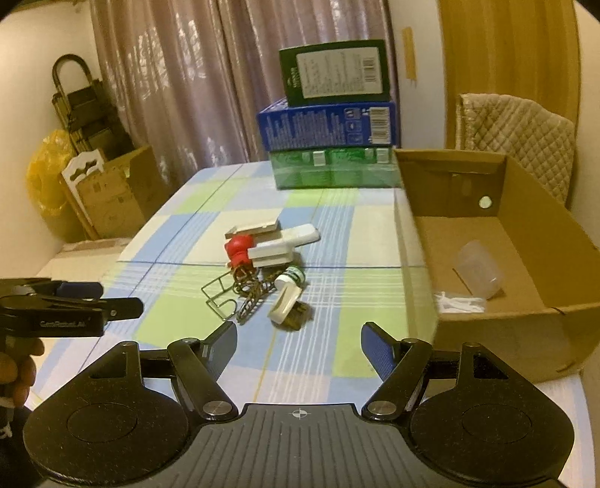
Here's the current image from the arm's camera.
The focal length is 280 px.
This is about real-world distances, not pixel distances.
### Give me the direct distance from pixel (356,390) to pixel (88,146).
Best guess: 194.9 centimetres.

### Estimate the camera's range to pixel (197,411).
The depth is 5.5 centimetres.

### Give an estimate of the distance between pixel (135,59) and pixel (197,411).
The distance is about 204.7 centimetres.

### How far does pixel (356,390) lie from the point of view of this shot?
Close to 26.1 centimetres.

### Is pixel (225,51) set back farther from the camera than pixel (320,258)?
yes

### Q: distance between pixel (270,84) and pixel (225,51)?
approx 33.3 centimetres

